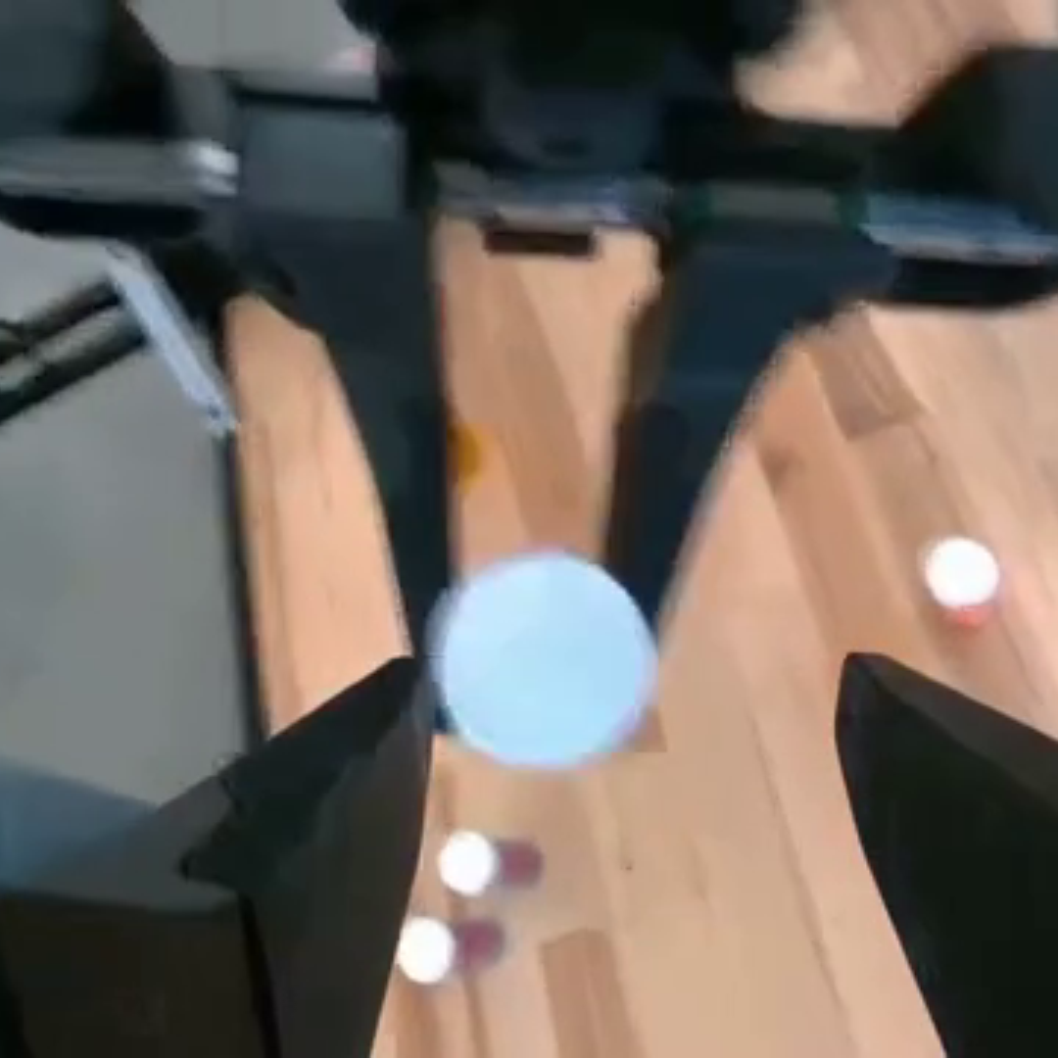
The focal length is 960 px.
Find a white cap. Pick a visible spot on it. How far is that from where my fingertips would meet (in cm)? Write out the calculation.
Where the fingertips would meet: at (646, 692), depth: about 10.9 cm
White cap: at (545, 650), depth: about 11.8 cm
Ahead = object depth - fingertip depth = 11.8 - 10.9 = 0.9 cm
Right of the fingertips: about -1.2 cm
Down from the fingertips: about -0.4 cm
Total distance = sqrt(ahead^2 + right^2 + down^2) = sqrt(0.9^2 + (-1.2)^2 + (-0.4)^2) = 1.6 cm
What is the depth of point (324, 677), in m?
0.565
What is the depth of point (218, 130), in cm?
14.0
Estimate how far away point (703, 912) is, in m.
0.437
